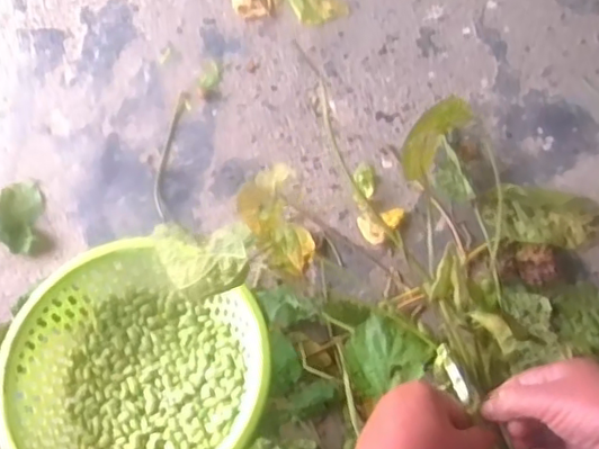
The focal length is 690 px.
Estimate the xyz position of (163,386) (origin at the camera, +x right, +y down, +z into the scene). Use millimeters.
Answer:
(-151, 180, 781)

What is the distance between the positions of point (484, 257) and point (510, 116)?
0.223 metres

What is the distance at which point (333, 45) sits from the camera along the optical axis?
3.289 ft

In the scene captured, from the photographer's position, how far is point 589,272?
0.829 metres

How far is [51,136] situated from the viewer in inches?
38.34

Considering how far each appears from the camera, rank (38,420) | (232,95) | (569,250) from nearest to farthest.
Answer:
(38,420), (569,250), (232,95)

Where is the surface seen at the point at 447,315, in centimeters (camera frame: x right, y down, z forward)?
(11.6, 7.1, 54.5)

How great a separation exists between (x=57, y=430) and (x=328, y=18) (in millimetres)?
667

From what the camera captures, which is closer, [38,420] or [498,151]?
[38,420]

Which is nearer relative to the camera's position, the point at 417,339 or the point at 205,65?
the point at 417,339

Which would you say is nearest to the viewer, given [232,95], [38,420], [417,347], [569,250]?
[417,347]

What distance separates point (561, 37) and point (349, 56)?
0.307m

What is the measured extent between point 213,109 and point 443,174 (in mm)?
333

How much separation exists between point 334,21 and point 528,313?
1.668ft

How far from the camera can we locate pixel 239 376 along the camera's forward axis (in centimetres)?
77.0

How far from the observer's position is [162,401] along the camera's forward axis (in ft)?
2.535

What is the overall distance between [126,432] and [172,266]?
238mm

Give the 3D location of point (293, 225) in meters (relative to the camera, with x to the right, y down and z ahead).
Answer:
(-0.008, 0.001, 0.869)

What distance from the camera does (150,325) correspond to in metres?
0.816

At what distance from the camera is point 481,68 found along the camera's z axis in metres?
0.962

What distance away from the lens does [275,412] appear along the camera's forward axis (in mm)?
782

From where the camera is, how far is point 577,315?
803 millimetres

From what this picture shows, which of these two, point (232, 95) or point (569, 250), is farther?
point (232, 95)
